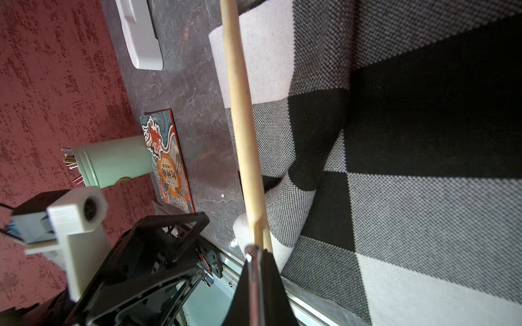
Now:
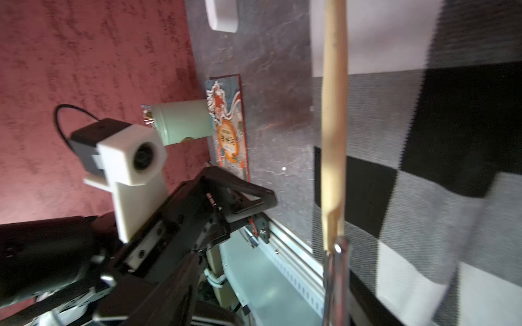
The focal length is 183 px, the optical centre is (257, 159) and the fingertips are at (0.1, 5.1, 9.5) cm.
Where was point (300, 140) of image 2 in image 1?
[230, 166]
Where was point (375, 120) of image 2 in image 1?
[273, 142]
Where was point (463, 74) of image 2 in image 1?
[311, 99]
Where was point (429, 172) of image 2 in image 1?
[311, 181]
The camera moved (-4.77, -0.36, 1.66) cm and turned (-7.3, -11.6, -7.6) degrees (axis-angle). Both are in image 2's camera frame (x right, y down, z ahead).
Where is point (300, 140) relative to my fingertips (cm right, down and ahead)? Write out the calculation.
Match in image 1: (230, 166)
Lens distortion: small
Corrected for the turn = (230, 166) rotated by (7.3, 11.6, 7.6) degrees = (268, 142)
Parallax in x = 268 - 300 = -32 px
Pixels from centre = 268 - 257 = 11 px
Depth = (focal length × move right - pixels from centre × move ahead) / parallax = (183 × (-4.77) - 11 × 1.66) / (-32) = (-872.91 - 18.26) / (-32) = -891.17 / (-32) = 27.8 cm
Right of the camera ≈ 6.4 cm
Down from the camera ≈ -2.8 cm
Offset = (right, down, depth) - fingertips = (6.4, -2.8, 27.8) - (0.1, 5.1, 9.5) = (6.3, -7.9, 18.3) cm
Is that point where the fingertips would close? no
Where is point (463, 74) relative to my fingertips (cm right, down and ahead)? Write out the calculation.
Match in image 1: (311, 99)
Lens distortion: small
Corrected for the turn = (311, 99) rotated by (7.3, 11.6, 7.6) degrees = (369, 76)
Parallax in x = 369 - 463 = -94 px
Pixels from centre = 369 - 257 = 112 px
Depth = (focal length × move right - pixels from centre × move ahead) / parallax = (183 × (-4.77) - 112 × 1.66) / (-94) = (-872.91 - 185.92) / (-94) = -1058.83 / (-94) = 11.3 cm
Right of the camera ≈ 12.8 cm
Down from the camera ≈ -4.9 cm
Offset = (right, down, depth) - fingertips = (12.8, -4.9, 11.3) - (0.1, 5.1, 9.5) = (12.7, -10.0, 1.8) cm
Is that point where the fingertips would close? no
